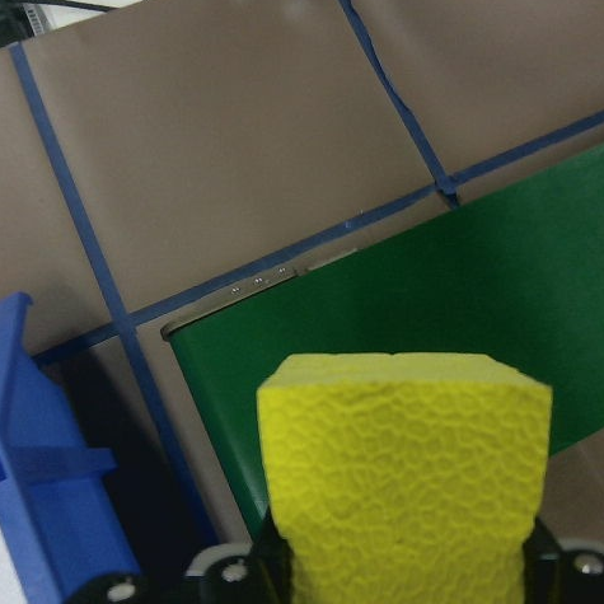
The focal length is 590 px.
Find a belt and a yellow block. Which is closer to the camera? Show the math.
Belt: at (547, 324), depth ≈ 33.2 cm
Yellow block: at (401, 482), depth ≈ 13.0 cm
Depths: 13.0 < 33.2
Closer: yellow block
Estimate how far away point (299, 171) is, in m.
0.427
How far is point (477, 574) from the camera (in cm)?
13.2
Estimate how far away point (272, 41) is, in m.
0.451
